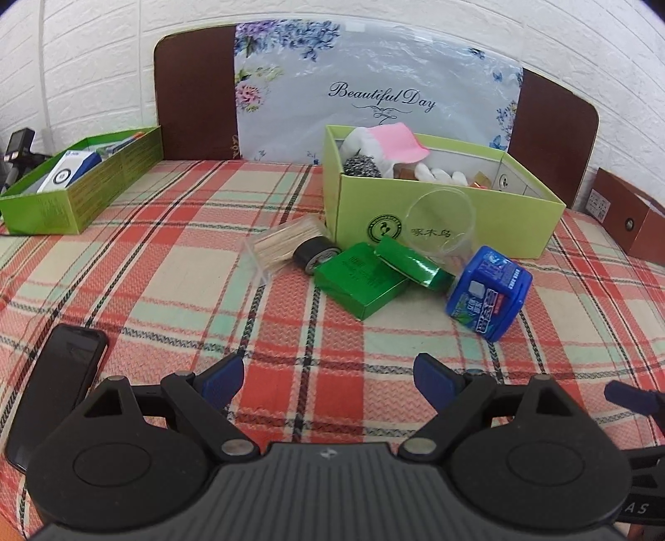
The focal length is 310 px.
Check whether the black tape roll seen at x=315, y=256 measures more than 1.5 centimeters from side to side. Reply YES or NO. YES
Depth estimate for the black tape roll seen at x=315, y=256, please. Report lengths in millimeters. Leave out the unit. 271
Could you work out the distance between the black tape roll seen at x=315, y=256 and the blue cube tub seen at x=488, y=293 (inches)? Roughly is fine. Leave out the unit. 6
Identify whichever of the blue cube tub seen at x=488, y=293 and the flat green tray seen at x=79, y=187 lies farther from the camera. flat green tray
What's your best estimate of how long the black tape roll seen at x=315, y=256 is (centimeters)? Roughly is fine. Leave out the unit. 4
